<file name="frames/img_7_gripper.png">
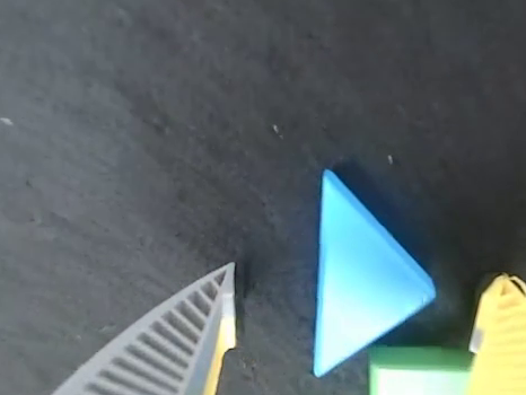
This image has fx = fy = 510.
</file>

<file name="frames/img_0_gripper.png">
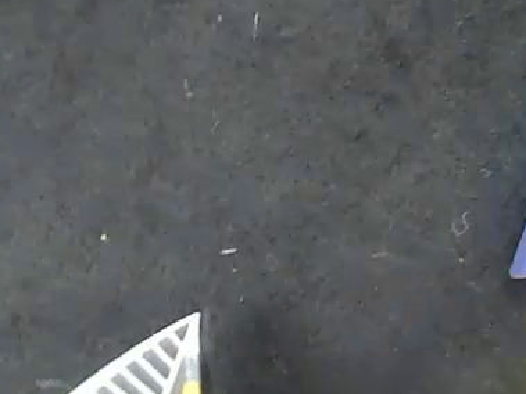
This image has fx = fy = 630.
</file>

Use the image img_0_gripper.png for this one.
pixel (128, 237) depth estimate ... 0.14 m
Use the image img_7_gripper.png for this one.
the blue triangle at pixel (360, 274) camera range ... 0.10 m
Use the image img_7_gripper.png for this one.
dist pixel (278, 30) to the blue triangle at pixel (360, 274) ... 0.05 m
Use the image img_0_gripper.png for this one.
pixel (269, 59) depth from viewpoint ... 0.14 m
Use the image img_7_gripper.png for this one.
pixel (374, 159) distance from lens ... 0.09 m
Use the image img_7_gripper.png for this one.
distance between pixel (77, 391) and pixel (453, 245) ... 0.07 m
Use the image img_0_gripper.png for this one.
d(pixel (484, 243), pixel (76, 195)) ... 0.09 m
